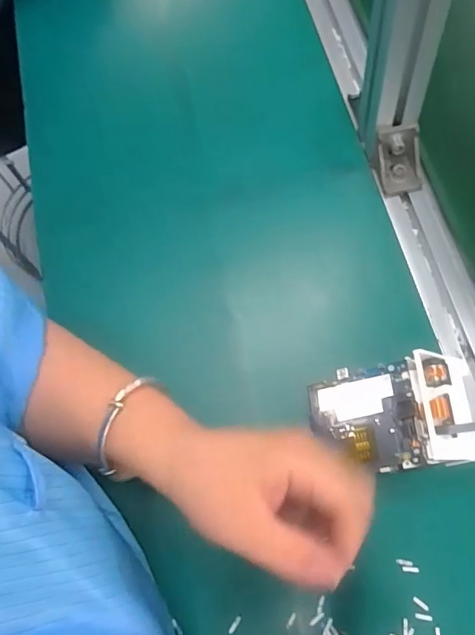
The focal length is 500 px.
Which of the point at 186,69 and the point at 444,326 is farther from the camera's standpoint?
the point at 186,69

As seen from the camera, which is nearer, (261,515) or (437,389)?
(261,515)

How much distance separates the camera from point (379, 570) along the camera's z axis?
0.32 meters

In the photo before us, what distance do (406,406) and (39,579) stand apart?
0.23 m

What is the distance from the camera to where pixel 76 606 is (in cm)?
22.6

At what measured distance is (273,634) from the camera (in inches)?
12.46

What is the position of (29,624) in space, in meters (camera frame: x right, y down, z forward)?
(-0.085, 0.129, 0.212)

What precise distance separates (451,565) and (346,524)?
13.2 cm

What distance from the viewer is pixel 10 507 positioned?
21.1 centimetres

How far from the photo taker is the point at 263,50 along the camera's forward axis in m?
0.71

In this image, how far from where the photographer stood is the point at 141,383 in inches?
12.24

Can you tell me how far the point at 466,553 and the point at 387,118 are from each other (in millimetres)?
344

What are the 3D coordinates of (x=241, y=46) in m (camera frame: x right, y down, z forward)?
(0.011, -0.362, 0.710)

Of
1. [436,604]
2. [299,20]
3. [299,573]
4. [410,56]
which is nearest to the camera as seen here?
[299,573]

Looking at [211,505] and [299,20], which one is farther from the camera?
[299,20]

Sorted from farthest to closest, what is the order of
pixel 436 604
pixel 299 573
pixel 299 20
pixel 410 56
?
pixel 299 20, pixel 410 56, pixel 436 604, pixel 299 573

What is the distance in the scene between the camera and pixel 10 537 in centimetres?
20.9

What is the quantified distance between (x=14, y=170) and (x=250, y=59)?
2.675 feet

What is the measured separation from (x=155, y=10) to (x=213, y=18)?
0.07 m

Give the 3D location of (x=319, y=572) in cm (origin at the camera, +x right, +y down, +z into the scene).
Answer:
(4.0, 12.3, 22.8)

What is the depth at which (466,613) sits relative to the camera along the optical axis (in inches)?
11.87

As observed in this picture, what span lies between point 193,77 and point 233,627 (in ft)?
2.24

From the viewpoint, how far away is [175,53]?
71.5 cm
